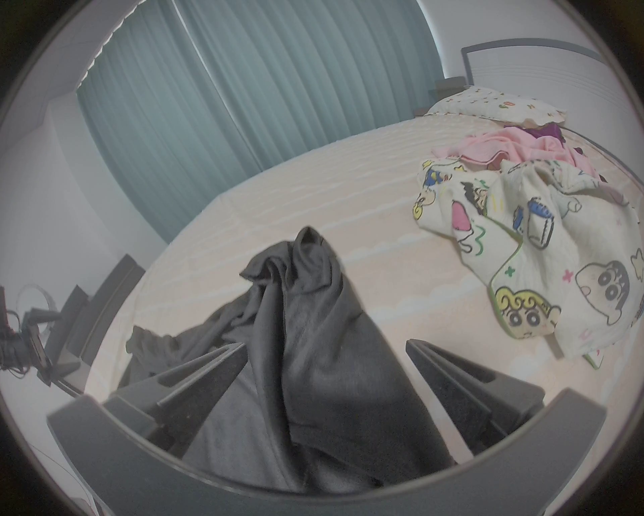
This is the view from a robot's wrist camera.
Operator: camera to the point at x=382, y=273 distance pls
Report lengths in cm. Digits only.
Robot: 15.6
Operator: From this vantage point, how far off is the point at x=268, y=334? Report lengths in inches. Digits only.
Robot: 4.9
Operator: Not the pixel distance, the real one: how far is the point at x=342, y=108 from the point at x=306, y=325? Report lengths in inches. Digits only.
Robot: 57.8
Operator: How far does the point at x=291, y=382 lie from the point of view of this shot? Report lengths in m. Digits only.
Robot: 0.102
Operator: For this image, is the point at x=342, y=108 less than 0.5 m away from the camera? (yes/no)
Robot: no
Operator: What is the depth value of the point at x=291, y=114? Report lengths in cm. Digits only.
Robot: 104.8
